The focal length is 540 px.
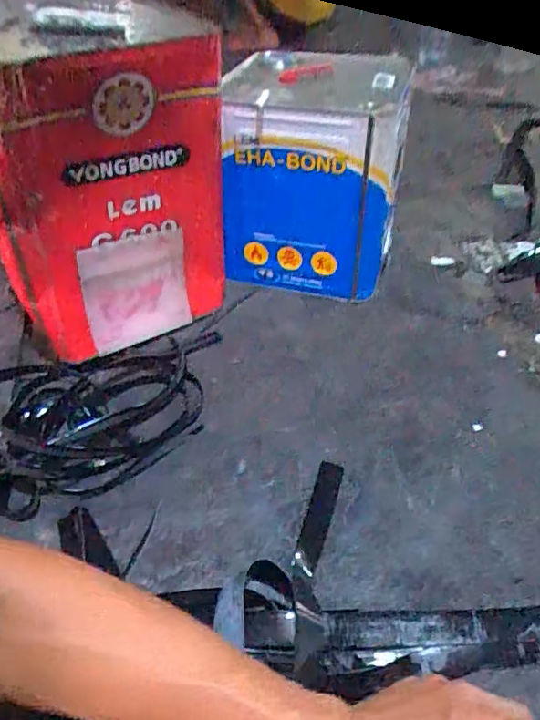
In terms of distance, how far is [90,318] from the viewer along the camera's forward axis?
668mm

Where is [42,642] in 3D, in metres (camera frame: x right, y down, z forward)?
(-0.122, 0.151, 0.287)

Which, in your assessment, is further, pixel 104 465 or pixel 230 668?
pixel 104 465

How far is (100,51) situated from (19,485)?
444mm

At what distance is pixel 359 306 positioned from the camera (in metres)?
0.771

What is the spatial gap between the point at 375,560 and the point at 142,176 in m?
0.473

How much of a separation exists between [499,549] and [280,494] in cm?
21.9

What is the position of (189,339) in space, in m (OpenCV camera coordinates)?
(-0.107, -0.027, 0.710)

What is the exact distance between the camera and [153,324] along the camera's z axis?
0.703 m

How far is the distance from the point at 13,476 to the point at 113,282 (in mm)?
252

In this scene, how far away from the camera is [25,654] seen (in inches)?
11.32

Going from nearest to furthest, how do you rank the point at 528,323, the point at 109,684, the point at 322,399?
the point at 109,684
the point at 322,399
the point at 528,323

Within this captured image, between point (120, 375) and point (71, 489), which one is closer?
point (71, 489)

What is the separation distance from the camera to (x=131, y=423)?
0.606m

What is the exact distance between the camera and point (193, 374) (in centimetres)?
66.7

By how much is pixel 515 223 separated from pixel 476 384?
1.274 feet

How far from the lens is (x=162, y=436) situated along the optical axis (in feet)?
1.984

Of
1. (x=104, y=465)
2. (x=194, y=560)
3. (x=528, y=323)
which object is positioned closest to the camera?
(x=194, y=560)

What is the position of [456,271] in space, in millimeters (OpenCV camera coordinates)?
(282, -134, 810)

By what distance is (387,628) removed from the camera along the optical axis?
46.1cm

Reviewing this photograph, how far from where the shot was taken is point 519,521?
527mm

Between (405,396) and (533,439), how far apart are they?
146mm

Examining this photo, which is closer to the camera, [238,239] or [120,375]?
[120,375]
